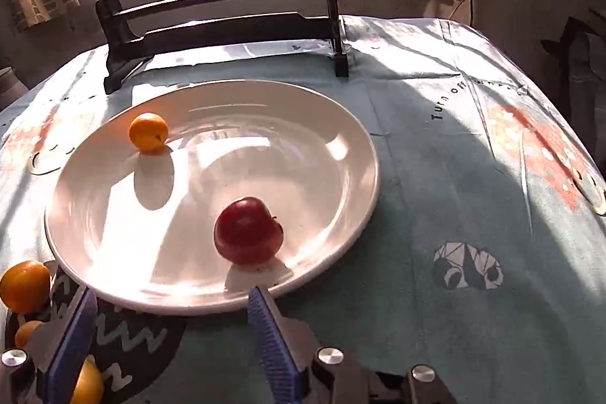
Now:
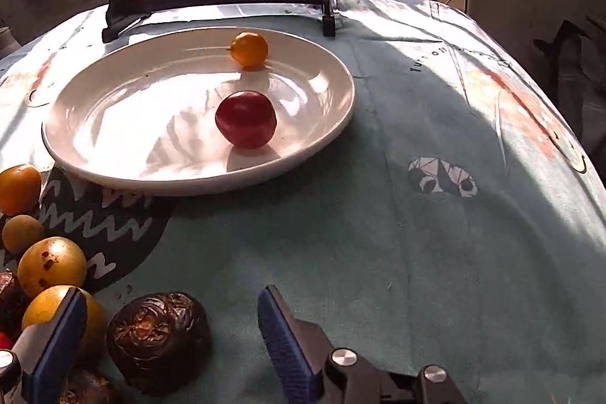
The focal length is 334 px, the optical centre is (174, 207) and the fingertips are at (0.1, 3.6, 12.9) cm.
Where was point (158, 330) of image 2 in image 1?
out of view
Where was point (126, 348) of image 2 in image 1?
out of view
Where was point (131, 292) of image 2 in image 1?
out of view
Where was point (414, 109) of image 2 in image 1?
[438, 175]
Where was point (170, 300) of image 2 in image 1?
out of view
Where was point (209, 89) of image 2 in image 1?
[219, 159]
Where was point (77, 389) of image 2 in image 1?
out of view
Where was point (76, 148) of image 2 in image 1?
[80, 245]
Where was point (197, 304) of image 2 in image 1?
out of view
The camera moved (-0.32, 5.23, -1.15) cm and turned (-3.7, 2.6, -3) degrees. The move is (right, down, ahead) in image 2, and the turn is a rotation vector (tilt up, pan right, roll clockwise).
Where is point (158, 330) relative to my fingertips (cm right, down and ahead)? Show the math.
Match in image 1: out of view, so can't triangulate
Depth ≈ 13.1 cm
Right of the camera ≈ -0.7 cm
Down from the camera ≈ 5.0 cm
Offset = (right, down, depth) - fingertips = (-0.7, 5.0, 13.1) - (0.1, 3.6, 12.9) = (-0.8, 1.4, 0.2) cm
Between the fingers? maybe
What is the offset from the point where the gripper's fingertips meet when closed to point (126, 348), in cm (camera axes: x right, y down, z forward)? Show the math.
Match in image 1: out of view, so can't triangulate
Depth ≈ 12.9 cm
Right of the camera ≈ -2.0 cm
Down from the camera ≈ 5.8 cm
Offset = (right, down, depth) - fingertips = (-2.0, 5.8, 12.9) - (0.1, 3.6, 12.9) = (-2.1, 2.2, 0.0) cm
Between the fingers? no
